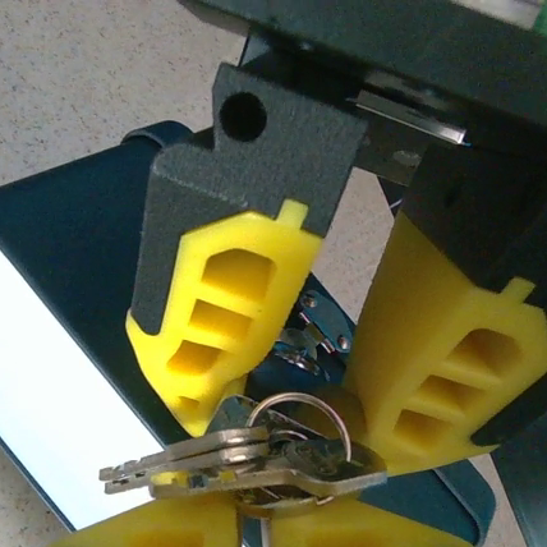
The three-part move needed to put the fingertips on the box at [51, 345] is 5.2 cm left, 0.6 cm up and 4.5 cm forward.
